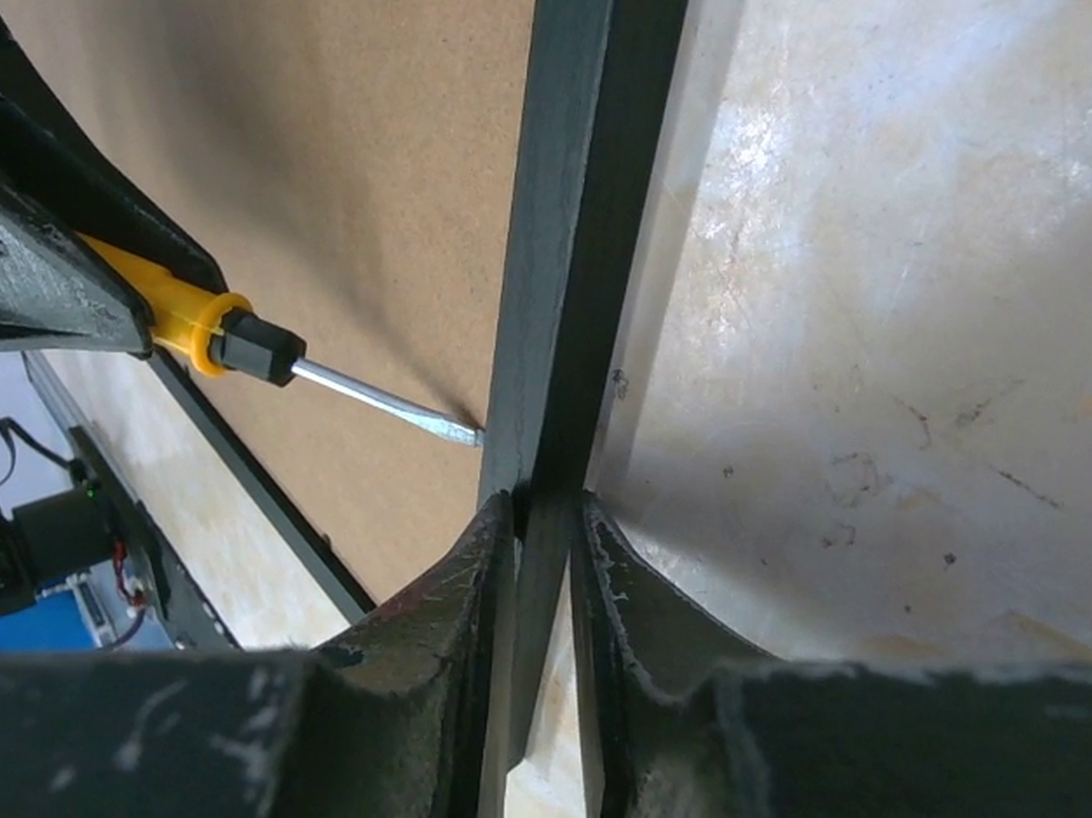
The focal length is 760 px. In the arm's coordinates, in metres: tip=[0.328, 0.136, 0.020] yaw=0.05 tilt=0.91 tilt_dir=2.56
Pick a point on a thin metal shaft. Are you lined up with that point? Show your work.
Thin metal shaft: at (426, 417)
Going straight down, the gripper lands at: (547, 508)
Offset right in the picture ≈ -0.033 m
Offset up in the picture ≈ 0.011 m
Picture right, in the arm's axes = (cos(yaw), sin(yaw)) = (cos(0.05), sin(0.05)) = (0.999, 0.050)
Picture up, in the arm's axes = (-sin(yaw), cos(yaw)) = (-0.050, 0.999)
Move = offset right · picture right + offset up · picture up = -0.033 · (0.999, 0.050) + 0.011 · (-0.050, 0.999) = (-0.034, 0.009) m
Goal = tip + move = (0.328, 0.136) + (-0.034, 0.009) = (0.294, 0.145) m
Length of the move = √((-0.034)² + 0.009²) = 0.035 m
Lined up (within 0.02 m)? 0.035 ≥ 0.02, so no
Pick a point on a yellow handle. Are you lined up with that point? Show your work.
Yellow handle: at (189, 311)
Going straight down, the gripper lands at: (547, 508)
Offset right in the picture ≈ -0.075 m
Offset up in the picture ≈ 0.032 m
Picture right, in the arm's axes = (cos(yaw), sin(yaw)) = (cos(0.05), sin(0.05)) = (0.999, 0.050)
Picture up, in the arm's axes = (-sin(yaw), cos(yaw)) = (-0.050, 0.999)
Move = offset right · picture right + offset up · picture up = -0.075 · (0.999, 0.050) + 0.032 · (-0.050, 0.999) = (-0.077, 0.028) m
Goal = tip + move = (0.328, 0.136) + (-0.077, 0.028) = (0.251, 0.164) m
Length of the move = √((-0.077)² + 0.028²) = 0.082 m
Lined up (within 0.02 m)? 0.082 ≥ 0.02, so no
